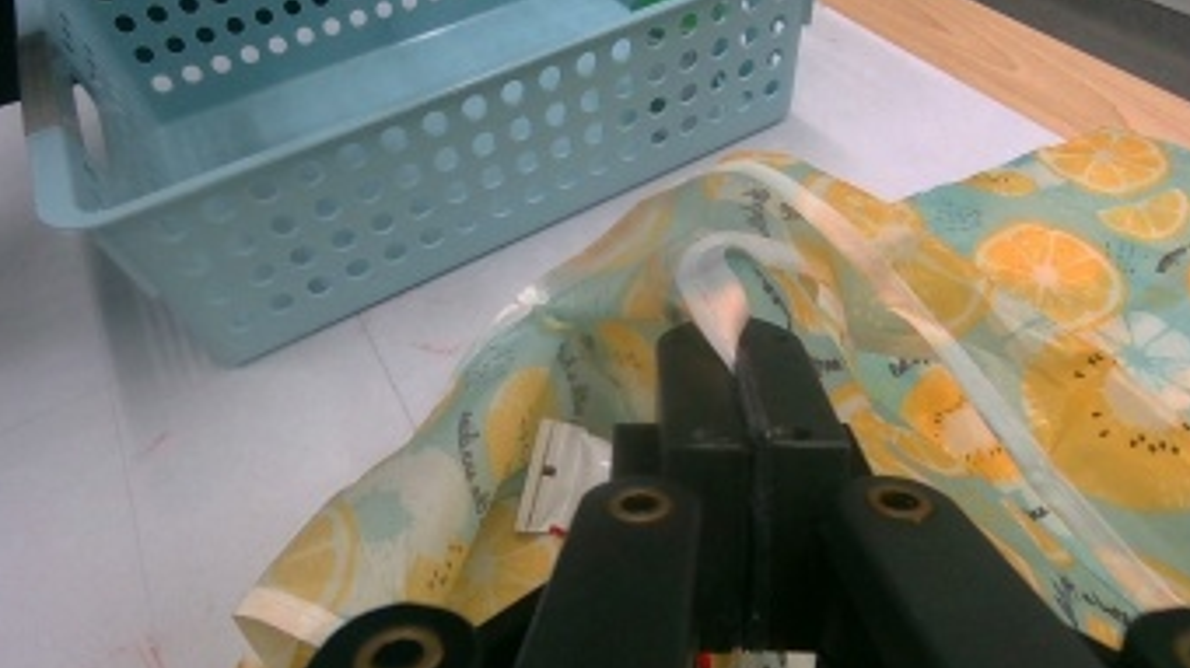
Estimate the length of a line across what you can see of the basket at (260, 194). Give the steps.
Physical span ≈ 27.6 cm
Opposite edges: (36, 181), (794, 49)
Span in the image = √((794 - 36)² + (181 - 49)²) = 769 px
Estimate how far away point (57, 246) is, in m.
0.339
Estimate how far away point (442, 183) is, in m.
0.275
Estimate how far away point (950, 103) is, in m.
0.363
